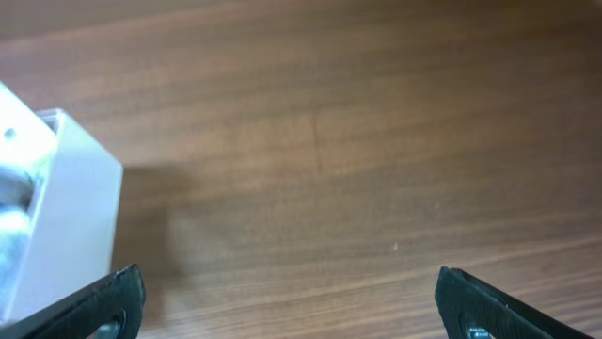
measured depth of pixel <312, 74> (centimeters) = 44
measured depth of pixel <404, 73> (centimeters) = 43
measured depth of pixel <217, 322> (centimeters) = 28
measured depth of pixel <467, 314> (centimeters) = 8
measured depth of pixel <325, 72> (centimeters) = 44
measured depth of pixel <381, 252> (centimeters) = 31
